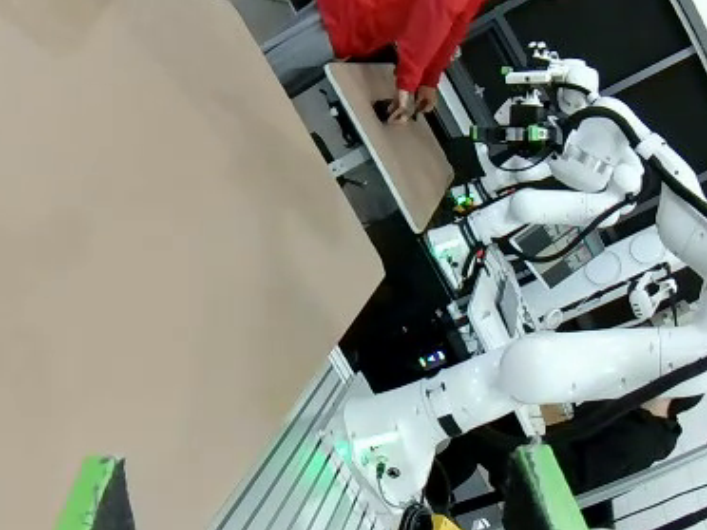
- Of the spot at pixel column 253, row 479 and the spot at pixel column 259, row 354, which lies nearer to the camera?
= spot at pixel column 259, row 354
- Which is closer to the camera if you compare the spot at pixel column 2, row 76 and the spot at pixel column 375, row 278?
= spot at pixel column 2, row 76
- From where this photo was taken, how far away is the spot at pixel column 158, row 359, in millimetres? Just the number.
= 598
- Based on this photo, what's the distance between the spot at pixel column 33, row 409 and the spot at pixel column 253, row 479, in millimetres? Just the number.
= 478
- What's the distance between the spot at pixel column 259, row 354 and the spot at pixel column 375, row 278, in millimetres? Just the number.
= 471
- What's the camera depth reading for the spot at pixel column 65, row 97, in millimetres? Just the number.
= 637
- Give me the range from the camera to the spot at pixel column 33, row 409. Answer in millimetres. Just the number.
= 448
